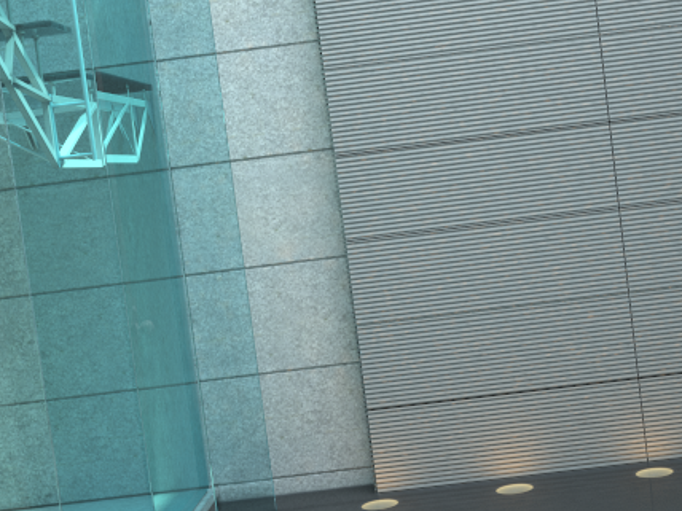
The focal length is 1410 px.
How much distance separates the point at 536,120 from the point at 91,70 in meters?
2.07

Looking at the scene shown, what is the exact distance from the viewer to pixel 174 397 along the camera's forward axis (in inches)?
136

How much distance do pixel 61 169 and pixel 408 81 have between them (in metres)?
1.91

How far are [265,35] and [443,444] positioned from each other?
165cm

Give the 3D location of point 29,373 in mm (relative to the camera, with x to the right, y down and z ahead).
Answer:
(-733, 279, 3375)

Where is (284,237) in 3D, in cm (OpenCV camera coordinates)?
(-21, -7, 531)

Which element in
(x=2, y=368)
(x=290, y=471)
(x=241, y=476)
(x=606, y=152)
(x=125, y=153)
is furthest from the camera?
(x=290, y=471)

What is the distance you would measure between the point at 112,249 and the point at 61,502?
634 mm

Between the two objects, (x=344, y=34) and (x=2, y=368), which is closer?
(x=2, y=368)

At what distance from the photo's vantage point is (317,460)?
17.6 ft

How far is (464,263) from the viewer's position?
508cm

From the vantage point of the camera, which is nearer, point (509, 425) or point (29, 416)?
point (29, 416)

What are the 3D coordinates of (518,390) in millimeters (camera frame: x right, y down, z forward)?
(646, 492, 5100)

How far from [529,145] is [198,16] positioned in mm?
1361

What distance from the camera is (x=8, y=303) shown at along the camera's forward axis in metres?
3.29

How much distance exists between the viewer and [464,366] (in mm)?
5109

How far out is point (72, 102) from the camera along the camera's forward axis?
3418 mm

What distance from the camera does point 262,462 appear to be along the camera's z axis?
4.40m

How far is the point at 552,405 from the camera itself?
5.09m

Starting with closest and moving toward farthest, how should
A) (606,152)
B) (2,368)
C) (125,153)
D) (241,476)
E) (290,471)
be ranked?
1. (2,368)
2. (125,153)
3. (241,476)
4. (606,152)
5. (290,471)

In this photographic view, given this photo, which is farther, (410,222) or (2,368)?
(410,222)

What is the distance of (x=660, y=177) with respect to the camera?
5004mm

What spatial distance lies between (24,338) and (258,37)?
2.19m
